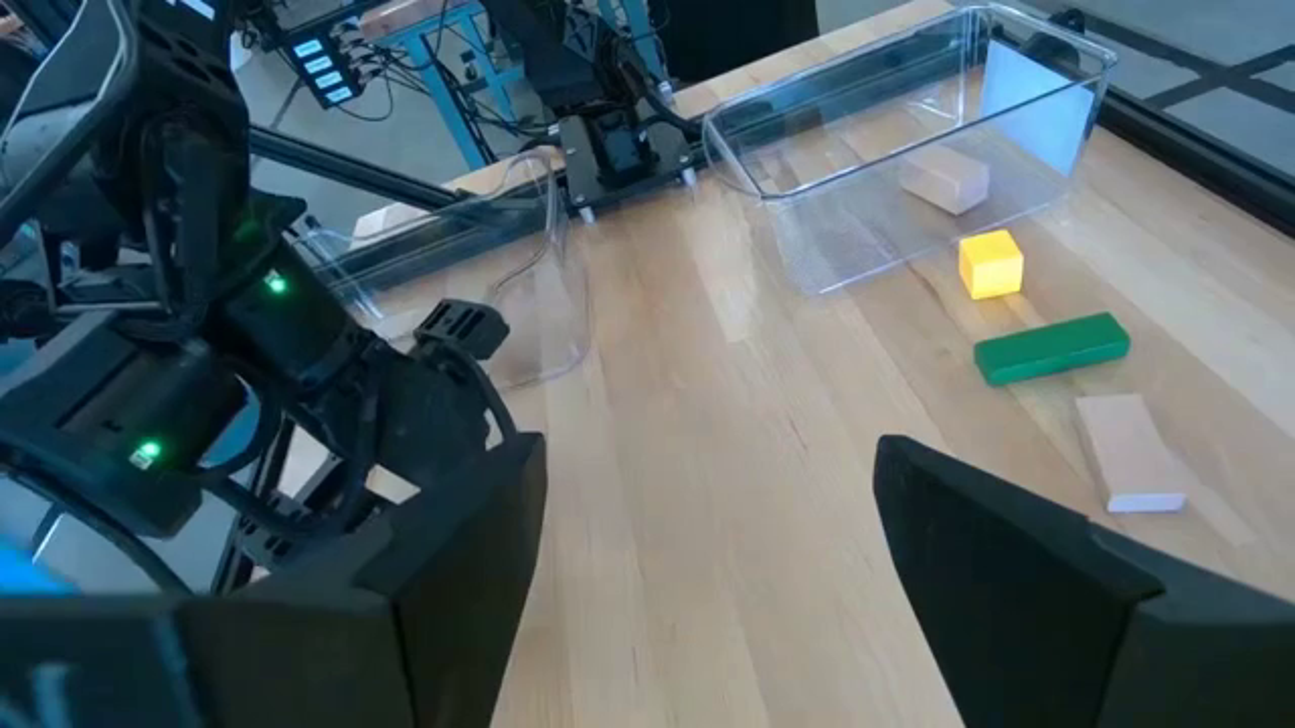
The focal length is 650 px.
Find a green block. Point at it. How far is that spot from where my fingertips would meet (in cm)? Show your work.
Where the fingertips would meet: at (708, 468), depth ~ 10.9 cm
Green block: at (1026, 354), depth ~ 37.3 cm
Forward = object depth - fingertip depth = 37.3 - 10.9 = 26.4 cm
Right of the fingertips ~ 21.0 cm
Down from the fingertips ~ -2.0 cm
Total distance = sqrt(forward**2 + right**2 + down**2) = sqrt(26.4**2 + 21.0**2 + (-2.0)**2) = 33.8 cm
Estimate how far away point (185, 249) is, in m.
0.23
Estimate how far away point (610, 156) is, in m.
0.63
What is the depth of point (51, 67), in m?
0.24
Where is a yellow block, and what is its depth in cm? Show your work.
Position in the image: (992, 261)
Opposite edges: (985, 233), (997, 294)
Size in pixels = sqrt((997 - 985)**2 + (294 - 233)**2) = 62 px
True size ~ 4.1 cm
Depth = focal length * true size / size in pixels = 650 * 4.1 / 62 = 43.0 cm
